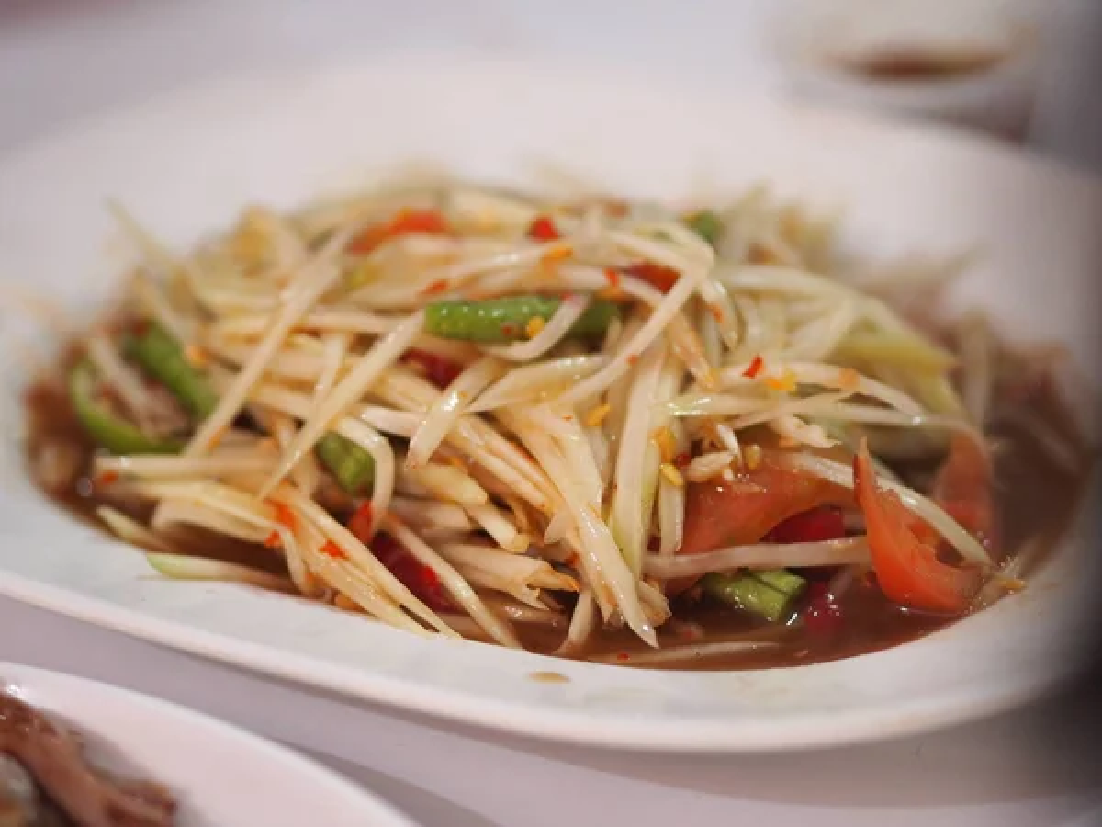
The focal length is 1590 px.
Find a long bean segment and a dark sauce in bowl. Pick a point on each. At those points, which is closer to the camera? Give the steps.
Long bean segment: pixel (509, 318), depth ≈ 31.0 cm
Dark sauce in bowl: pixel (921, 65), depth ≈ 46.0 cm
Compare the depths: 31.0 < 46.0
Closer: long bean segment
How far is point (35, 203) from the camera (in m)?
0.392
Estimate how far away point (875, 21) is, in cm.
47.9
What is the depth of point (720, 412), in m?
0.304
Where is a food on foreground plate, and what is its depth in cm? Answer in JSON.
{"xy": [564, 425], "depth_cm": 30.2}
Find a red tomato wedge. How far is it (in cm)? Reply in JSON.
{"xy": [906, 552], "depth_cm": 28.9}
